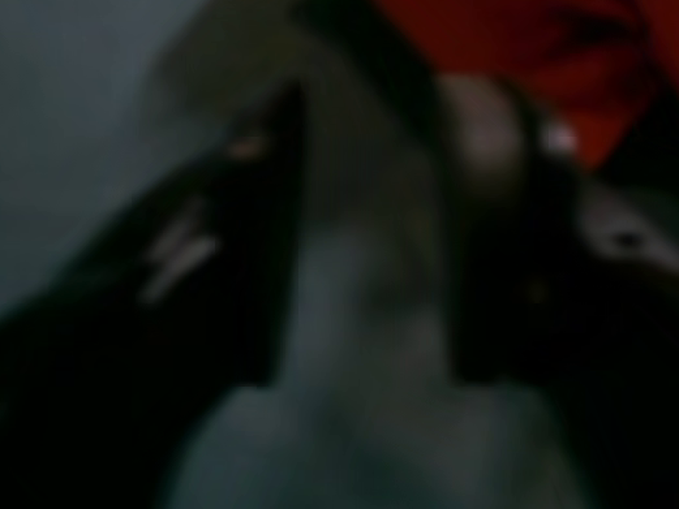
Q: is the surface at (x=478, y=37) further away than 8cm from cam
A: Yep
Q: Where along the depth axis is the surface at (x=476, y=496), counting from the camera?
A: 20.3cm
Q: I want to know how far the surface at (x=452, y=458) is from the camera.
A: 20.5cm
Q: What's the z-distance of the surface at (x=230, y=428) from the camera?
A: 20.8cm
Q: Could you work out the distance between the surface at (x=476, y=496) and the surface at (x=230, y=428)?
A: 7.2cm
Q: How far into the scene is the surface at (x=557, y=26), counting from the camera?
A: 20.7cm
